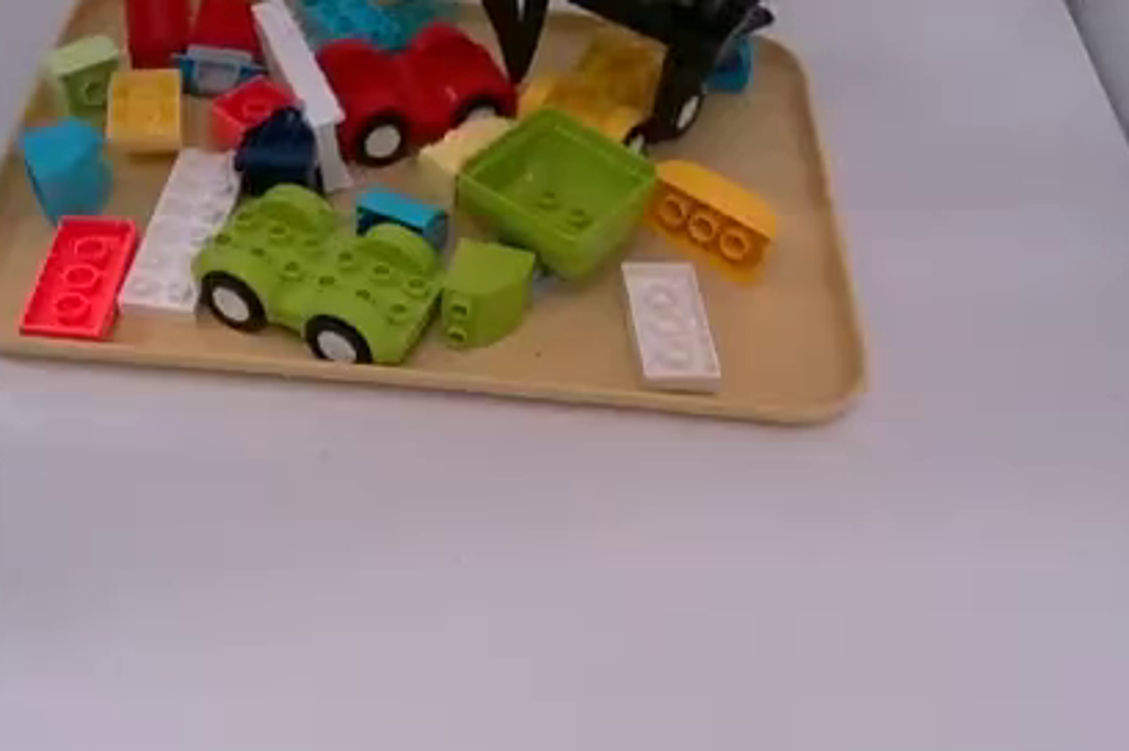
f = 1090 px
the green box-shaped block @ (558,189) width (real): 72 mm
